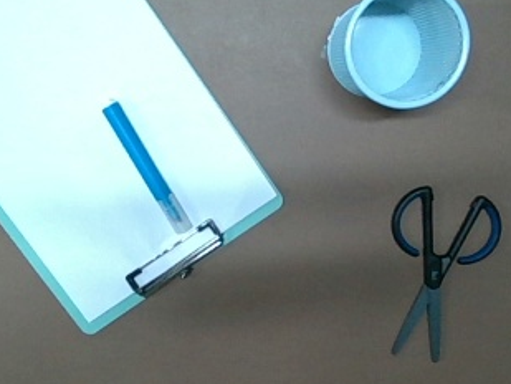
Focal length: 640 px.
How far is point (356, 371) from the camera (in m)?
0.599
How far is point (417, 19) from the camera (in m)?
0.526
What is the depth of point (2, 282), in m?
0.588
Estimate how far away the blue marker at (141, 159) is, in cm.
56.5
